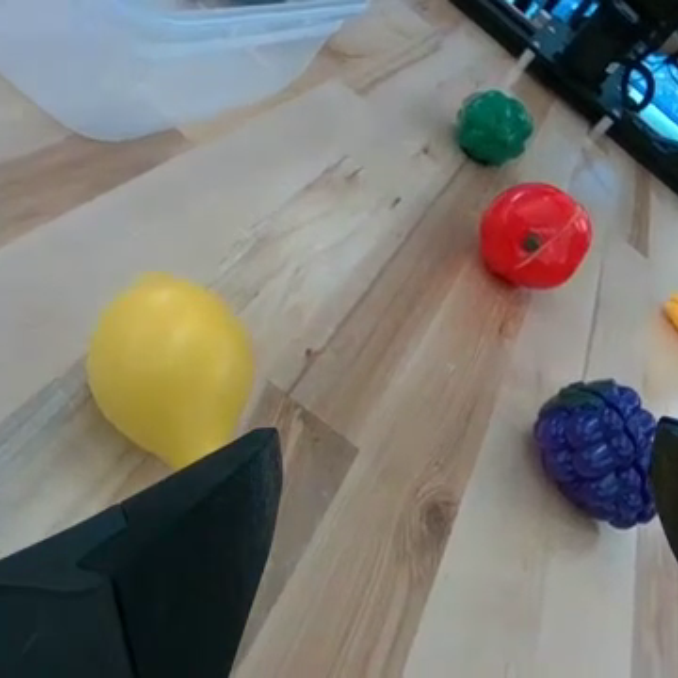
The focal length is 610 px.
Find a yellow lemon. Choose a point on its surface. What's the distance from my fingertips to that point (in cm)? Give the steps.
Where the fingertips would meet: at (461, 452), depth ≈ 11.0 cm
Yellow lemon: at (170, 347), depth ≈ 15.4 cm
Forward = object depth - fingertip depth = 15.4 - 11.0 = 4.4 cm
Right of the fingertips ≈ -6.9 cm
Down from the fingertips ≈ -1.9 cm
Total distance = √(forward² + right² + down²) = √(4.4² + (-6.9)² + (-1.9)²) = 8.4 cm
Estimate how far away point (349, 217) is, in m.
0.302
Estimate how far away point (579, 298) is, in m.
0.388
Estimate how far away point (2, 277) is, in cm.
18.3
